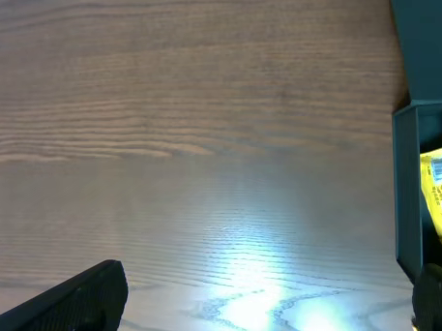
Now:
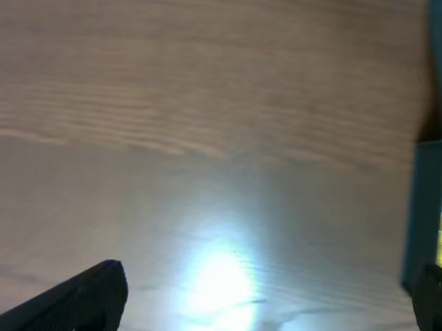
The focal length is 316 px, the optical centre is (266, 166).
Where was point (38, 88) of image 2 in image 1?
[34, 113]
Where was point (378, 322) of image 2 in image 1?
[380, 301]
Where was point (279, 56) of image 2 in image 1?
[246, 49]
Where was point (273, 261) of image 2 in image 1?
[266, 250]
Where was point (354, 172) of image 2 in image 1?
[335, 152]
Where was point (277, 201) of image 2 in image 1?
[262, 190]
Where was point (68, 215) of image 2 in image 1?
[73, 226]
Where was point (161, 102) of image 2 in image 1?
[143, 109]
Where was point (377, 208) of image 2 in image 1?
[363, 185]
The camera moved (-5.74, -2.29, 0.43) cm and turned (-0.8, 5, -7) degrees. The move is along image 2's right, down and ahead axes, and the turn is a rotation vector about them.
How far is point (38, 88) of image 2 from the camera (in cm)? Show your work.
Same point in image 1: (34, 113)
Lens distortion: small
With the camera's turn undone = (34, 113) rotated by (0.8, -5, 7) degrees = (-3, 73)
Parallax in x = -3 - 38 = -41 px
Pixels from centre = -3 - 266 = -269 px
Depth = (focal length * move right - pixels from centre * move ahead) / parallax = (316 * (-5.74) - (-269) * 0.43) / (-41) = (-1813.84 - (-115.67)) / (-41) = -1698.17 / (-41) = 41.4 cm
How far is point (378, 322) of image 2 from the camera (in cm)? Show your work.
Same point in image 1: (380, 301)
Lens distortion: small
With the camera's turn undone = (380, 301) rotated by (0.8, -5, 7) degrees = (333, 303)
Parallax in x = 333 - 378 = -45 px
Pixels from centre = 333 - 266 = 67 px
Depth = (focal length * move right - pixels from centre * move ahead) / parallax = (316 * (-5.74) - 67 * 0.43) / (-45) = (-1813.84 - 28.81) / (-45) = -1842.65 / (-45) = 40.9 cm
